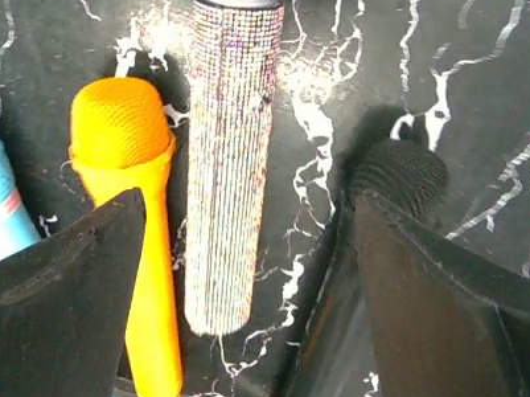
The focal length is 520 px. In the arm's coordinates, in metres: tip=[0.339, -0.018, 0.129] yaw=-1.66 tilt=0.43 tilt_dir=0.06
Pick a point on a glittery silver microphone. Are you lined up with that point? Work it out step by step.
Glittery silver microphone: at (233, 154)
Going straight down, the gripper lands at: (263, 96)
Gap right in the picture ≈ -0.013 m
Gap up in the picture ≈ -0.028 m
Picture right, in the arm's axes = (cos(yaw), sin(yaw)) = (cos(-1.66), sin(-1.66)) = (-0.089, -0.996)
Picture up, in the arm's axes = (-sin(yaw), cos(yaw)) = (0.996, -0.089)
Move = gap right × picture right + gap up × picture up = -0.013 × (-0.089, -0.996) + (-0.028) × (0.996, -0.089) = (-0.027, 0.015) m
Target = tip + move = (0.339, -0.018) + (-0.027, 0.015) = (0.312, -0.003) m
Length of the move = √((-0.027)² + 0.015²) = 0.031 m
Lined up (within 0.02 m)? 0.031 ≥ 0.02, so no
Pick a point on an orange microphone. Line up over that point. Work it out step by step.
Orange microphone: at (152, 299)
Going straight down, the gripper lands at: (263, 96)
Gap right in the picture ≈ -0.059 m
Gap up in the picture ≈ -0.123 m
Picture right, in the arm's axes = (cos(yaw), sin(yaw)) = (cos(-1.66), sin(-1.66)) = (-0.089, -0.996)
Picture up, in the arm's axes = (-sin(yaw), cos(yaw)) = (0.996, -0.089)
Move = gap right × picture right + gap up × picture up = -0.059 × (-0.089, -0.996) + (-0.123) × (0.996, -0.089) = (-0.117, 0.070) m
Target = tip + move = (0.339, -0.018) + (-0.117, 0.070) = (0.222, 0.052) m
Length of the move = √((-0.117)² + 0.070²) = 0.136 m
Lined up before the move (within 0.02 m)? 0.136 ≥ 0.02, so no
